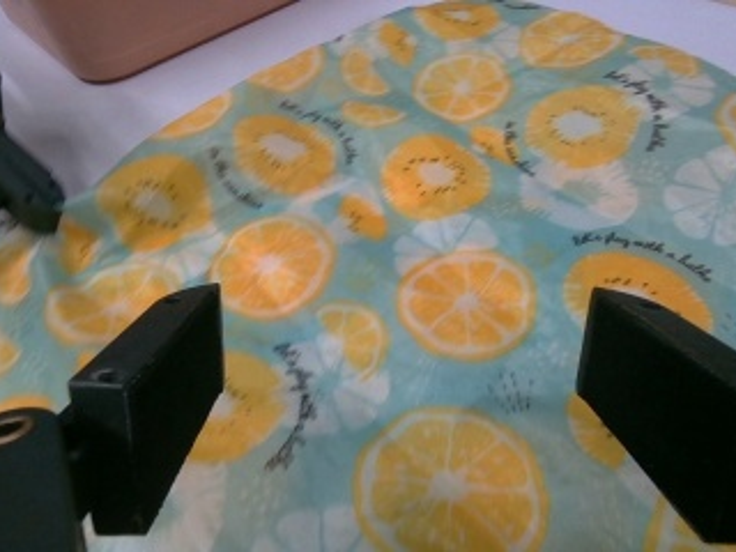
* **proximity winner point column 530, row 208 vs point column 120, row 90:** point column 530, row 208
* **point column 231, row 353 depth (from camera) (inches):** 7.1
* **nearer to lens (point column 86, row 385 / point column 31, row 313):** point column 86, row 385
* **Distance (point column 86, row 385, point column 120, row 90) (inches):** 11.8
* **camera-to-point column 152, row 33 distance (inches):** 12.2
